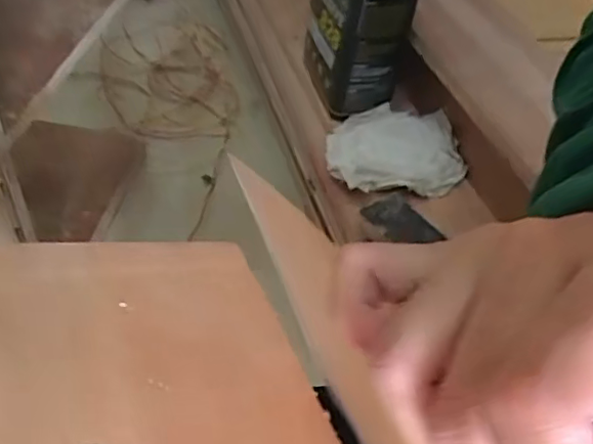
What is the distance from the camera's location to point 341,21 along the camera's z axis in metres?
0.791

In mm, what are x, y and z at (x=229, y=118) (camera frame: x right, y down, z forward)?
(-120, -188, 1128)

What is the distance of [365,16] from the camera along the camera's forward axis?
0.762 m

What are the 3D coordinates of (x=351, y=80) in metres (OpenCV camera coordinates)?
(0.072, -0.185, 0.820)

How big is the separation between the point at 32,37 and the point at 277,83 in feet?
1.263

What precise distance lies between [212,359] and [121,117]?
859 mm

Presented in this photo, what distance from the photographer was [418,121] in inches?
33.04

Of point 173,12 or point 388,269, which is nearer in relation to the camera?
point 388,269

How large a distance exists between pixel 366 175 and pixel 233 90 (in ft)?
1.651

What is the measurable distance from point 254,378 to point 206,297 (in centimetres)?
6.8

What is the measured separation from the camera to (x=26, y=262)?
36.9cm

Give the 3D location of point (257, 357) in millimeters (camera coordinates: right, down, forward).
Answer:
(-24, 84, 382)

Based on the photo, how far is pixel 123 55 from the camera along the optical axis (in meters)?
1.219

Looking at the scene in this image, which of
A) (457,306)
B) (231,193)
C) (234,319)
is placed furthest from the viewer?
(231,193)

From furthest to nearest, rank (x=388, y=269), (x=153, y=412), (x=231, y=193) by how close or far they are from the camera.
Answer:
(x=231, y=193)
(x=153, y=412)
(x=388, y=269)

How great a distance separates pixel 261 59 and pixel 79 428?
0.827 meters

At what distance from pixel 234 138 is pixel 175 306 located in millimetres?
696

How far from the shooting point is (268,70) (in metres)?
1.006

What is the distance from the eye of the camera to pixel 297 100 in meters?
0.925

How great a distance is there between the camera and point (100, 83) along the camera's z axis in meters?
1.189

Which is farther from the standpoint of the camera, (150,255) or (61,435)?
(150,255)

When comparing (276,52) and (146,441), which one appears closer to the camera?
(146,441)

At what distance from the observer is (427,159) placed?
0.798 meters
